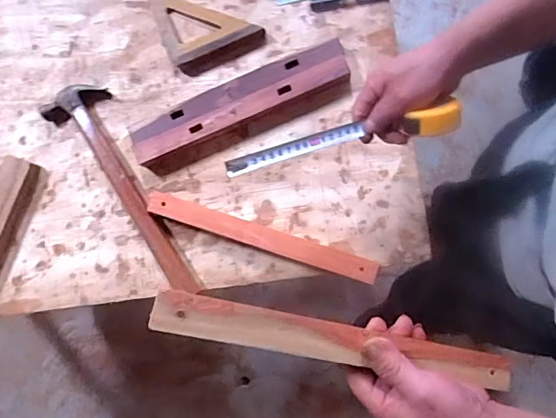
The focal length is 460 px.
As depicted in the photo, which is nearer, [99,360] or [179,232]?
[179,232]

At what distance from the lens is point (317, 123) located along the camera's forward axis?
0.661 meters

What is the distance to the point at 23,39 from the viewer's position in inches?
28.37

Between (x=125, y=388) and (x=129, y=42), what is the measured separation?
3.563ft

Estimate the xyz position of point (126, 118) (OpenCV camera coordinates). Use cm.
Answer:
(-22.5, -13.6, 69.6)

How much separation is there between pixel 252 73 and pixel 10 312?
49.2 centimetres

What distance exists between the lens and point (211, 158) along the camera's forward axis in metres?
0.676

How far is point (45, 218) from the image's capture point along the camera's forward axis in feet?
2.293

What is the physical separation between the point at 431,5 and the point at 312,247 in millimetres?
1066

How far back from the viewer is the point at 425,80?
457 millimetres

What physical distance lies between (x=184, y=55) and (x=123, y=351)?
1.072 m

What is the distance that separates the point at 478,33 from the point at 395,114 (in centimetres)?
10.9

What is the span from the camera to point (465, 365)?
41.9 centimetres

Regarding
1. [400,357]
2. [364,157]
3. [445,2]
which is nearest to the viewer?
[400,357]

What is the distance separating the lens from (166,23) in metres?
0.694

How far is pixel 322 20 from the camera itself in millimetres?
672

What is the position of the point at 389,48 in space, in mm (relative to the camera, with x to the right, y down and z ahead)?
(161, -231, 653)

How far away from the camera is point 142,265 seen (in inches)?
26.70

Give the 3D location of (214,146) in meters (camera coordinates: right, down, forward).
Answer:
(-0.093, -0.091, 0.677)

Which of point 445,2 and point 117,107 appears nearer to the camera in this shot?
point 117,107

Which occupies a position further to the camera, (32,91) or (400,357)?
(32,91)

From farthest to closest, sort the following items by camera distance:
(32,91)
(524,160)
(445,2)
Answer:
(445,2) → (32,91) → (524,160)

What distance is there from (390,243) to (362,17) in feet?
1.081
